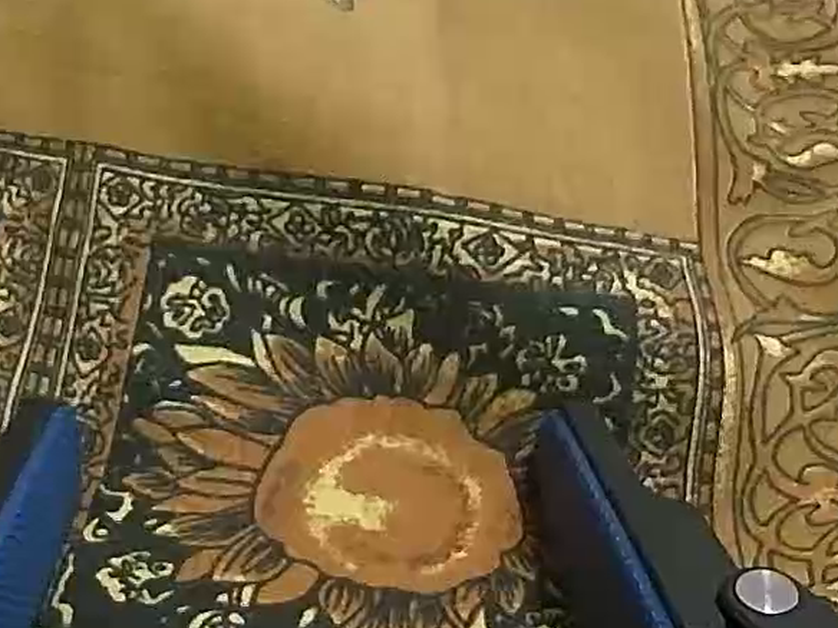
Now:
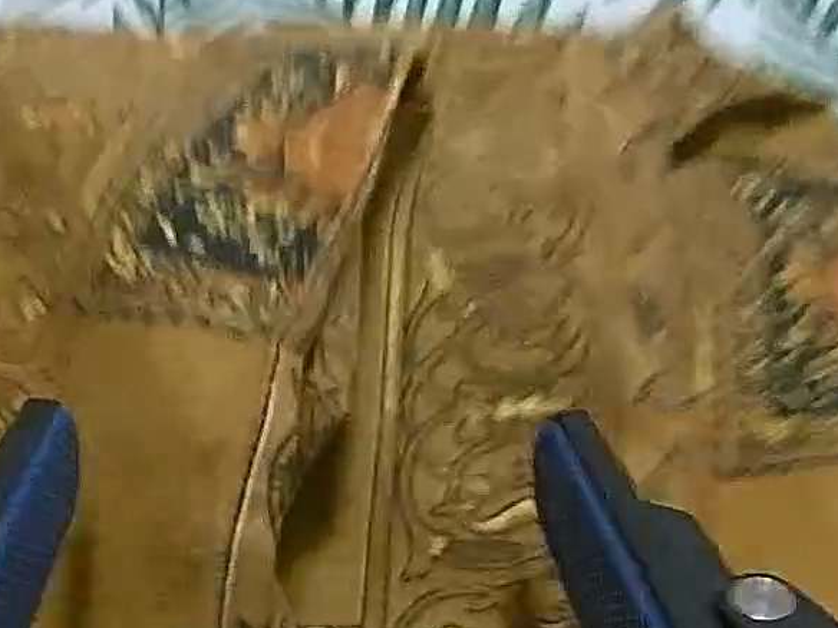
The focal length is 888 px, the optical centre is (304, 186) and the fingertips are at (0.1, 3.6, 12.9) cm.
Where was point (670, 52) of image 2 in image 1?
out of view
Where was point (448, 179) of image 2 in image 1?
out of view
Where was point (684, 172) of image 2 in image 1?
out of view
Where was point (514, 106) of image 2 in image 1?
out of view
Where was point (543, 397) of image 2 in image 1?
[815, 63]
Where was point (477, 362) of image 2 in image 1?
[757, 28]
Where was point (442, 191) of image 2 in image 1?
out of view
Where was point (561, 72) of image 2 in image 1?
out of view
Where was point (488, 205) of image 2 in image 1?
out of view
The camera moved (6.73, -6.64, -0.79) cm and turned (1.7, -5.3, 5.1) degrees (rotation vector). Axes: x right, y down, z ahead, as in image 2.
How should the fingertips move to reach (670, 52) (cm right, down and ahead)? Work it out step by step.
Same point in image 1: out of view, so can't triangulate
Depth ≈ 21.6 cm
Right of the camera ≈ 9.6 cm
Down from the camera ≈ -3.5 cm
From the fingertips = (right, down, depth) − fingertips = (9.6, -3.5, 21.6) − (0.1, 3.6, 12.9) = (9.5, -7.1, 8.7) cm
Between the fingers? no
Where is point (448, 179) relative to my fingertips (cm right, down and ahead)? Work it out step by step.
Same point in image 1: out of view, so can't triangulate
Depth ≈ 18.0 cm
Right of the camera = (x − centre x) × depth ÷ focal length = (448 − 304) × 18.0 ÷ 888 = 2.9 cm
Down from the camera = (y − centre y) × depth ÷ focal length = (179 − 186) × 18.0 ÷ 888 = -0.1 cm
From the fingertips = (right, down, depth) − fingertips = (2.9, -0.1, 18.0) − (0.1, 3.6, 12.9) = (2.8, -3.7, 5.1) cm
Between the fingers? no
